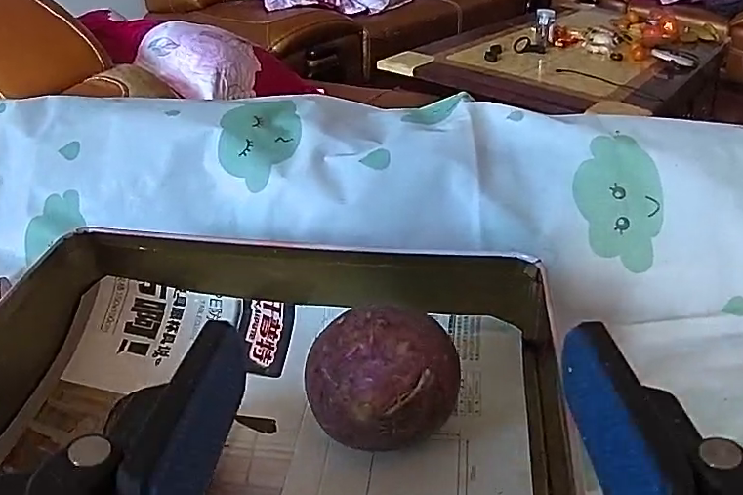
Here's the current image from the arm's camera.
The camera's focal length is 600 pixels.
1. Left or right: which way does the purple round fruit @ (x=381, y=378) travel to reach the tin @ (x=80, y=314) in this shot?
left
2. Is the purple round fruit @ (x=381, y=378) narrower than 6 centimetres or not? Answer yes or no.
Yes.
